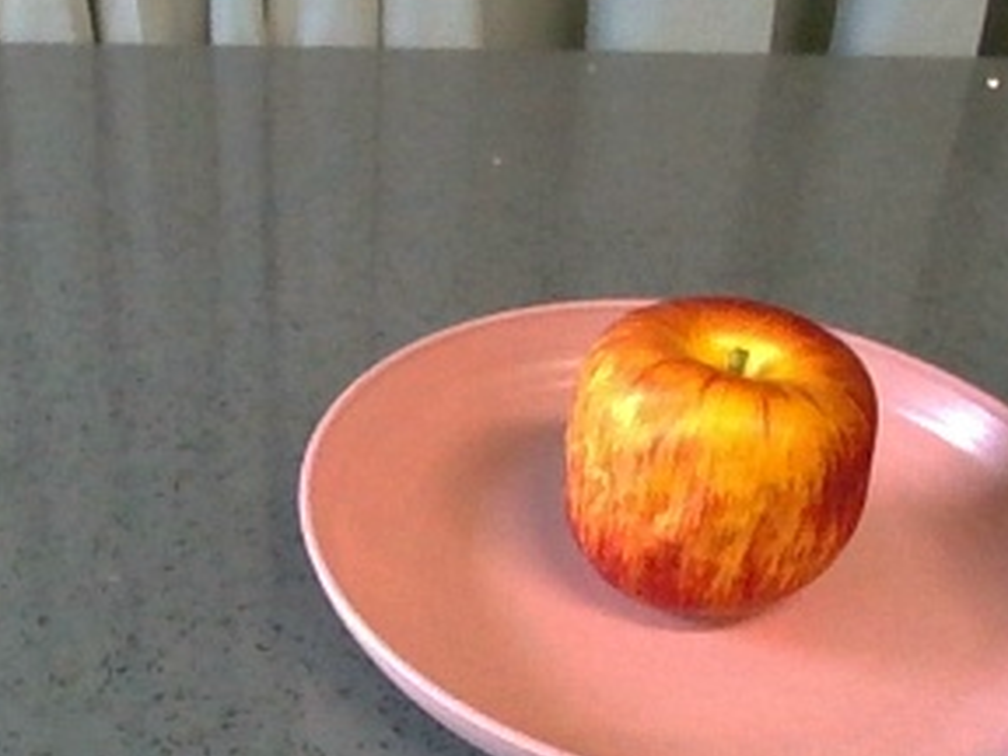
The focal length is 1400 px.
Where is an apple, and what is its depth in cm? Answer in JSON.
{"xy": [722, 425], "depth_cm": 29.0}
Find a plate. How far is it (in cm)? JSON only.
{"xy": [908, 687], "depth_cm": 30.6}
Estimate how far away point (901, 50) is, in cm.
72.8
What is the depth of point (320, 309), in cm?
47.1
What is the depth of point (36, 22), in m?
0.71
